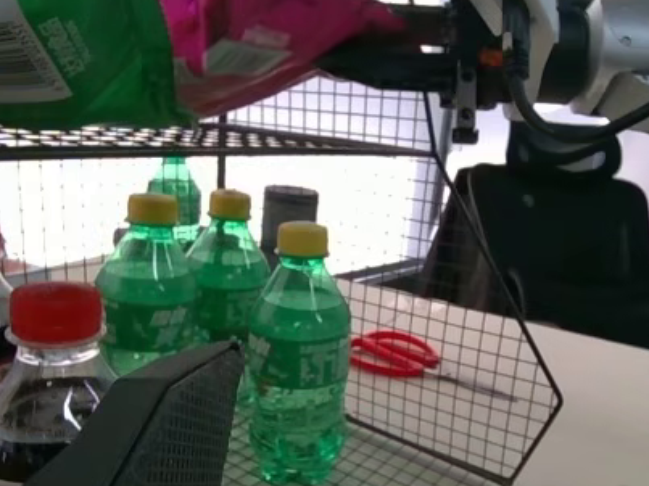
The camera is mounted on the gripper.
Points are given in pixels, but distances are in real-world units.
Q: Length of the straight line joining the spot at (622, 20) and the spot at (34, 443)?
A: 12.4 in
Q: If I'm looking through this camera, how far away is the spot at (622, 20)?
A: 12.0 in
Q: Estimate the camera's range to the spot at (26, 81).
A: 7.5 in
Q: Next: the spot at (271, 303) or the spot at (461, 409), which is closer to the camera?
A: the spot at (271, 303)
